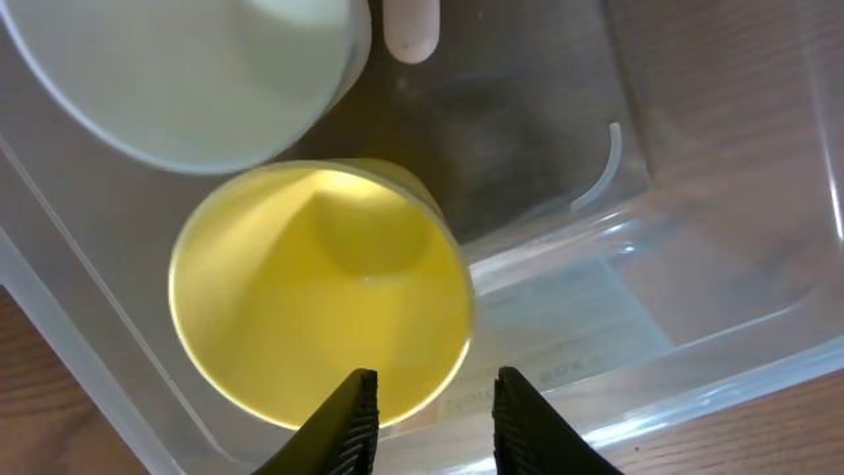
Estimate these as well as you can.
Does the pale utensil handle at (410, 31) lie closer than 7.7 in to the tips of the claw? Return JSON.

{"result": true}

